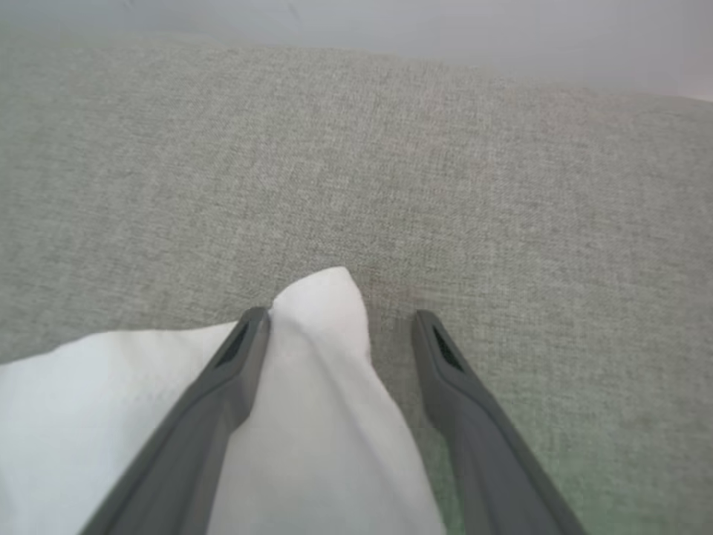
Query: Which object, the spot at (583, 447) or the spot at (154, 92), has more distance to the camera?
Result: spot at (154, 92)
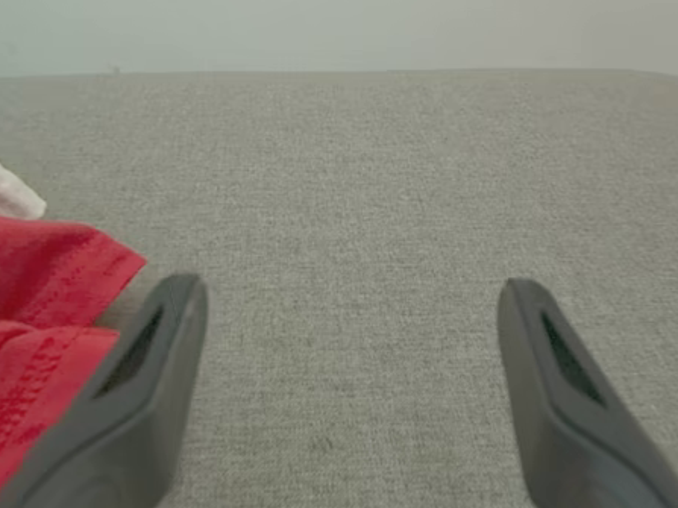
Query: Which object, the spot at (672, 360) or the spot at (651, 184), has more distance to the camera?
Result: spot at (651, 184)
